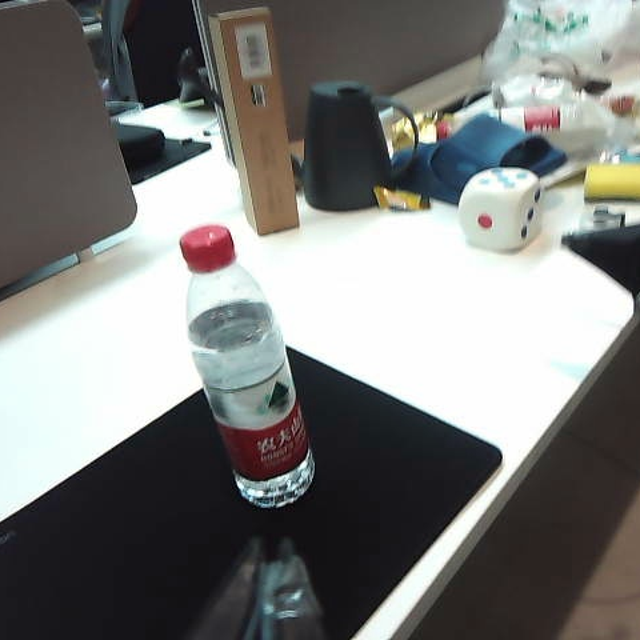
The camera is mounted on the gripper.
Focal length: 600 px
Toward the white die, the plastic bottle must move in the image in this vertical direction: up.
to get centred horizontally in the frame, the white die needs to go left.
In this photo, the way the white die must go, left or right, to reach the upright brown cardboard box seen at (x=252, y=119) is left.
